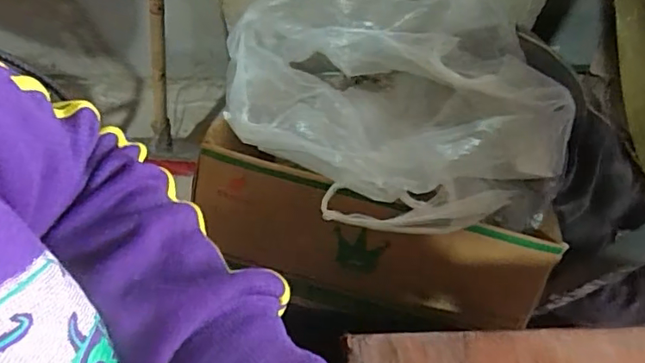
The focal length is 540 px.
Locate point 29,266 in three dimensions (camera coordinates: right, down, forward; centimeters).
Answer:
(-10.7, 3.1, 21.1)

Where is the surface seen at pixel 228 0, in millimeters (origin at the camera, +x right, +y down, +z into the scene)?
(-126, -244, 723)

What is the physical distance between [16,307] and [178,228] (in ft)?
0.309

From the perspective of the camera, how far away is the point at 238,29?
0.688 metres

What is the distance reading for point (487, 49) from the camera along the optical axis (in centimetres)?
67.0

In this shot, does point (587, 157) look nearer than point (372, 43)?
No

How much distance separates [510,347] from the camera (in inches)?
12.32

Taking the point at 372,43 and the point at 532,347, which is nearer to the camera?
the point at 532,347

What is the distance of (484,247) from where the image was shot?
59.3 cm

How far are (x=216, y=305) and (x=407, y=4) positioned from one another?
0.511m

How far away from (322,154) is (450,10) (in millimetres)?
278

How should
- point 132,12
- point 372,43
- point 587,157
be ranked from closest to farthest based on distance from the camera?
point 372,43
point 587,157
point 132,12

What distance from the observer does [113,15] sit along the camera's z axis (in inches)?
40.83

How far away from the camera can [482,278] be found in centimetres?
61.1

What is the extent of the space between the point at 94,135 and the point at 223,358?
14.3 cm

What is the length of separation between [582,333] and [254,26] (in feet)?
1.710

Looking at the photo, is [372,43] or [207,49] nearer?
[372,43]

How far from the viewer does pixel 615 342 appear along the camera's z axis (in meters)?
0.315

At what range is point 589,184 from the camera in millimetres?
774

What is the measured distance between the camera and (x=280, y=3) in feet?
2.192

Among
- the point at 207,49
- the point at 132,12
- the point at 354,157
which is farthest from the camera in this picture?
the point at 207,49

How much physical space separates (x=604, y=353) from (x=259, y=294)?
0.677 ft

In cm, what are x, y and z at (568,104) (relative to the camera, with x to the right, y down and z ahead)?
(27.8, -8.6, 58.0)
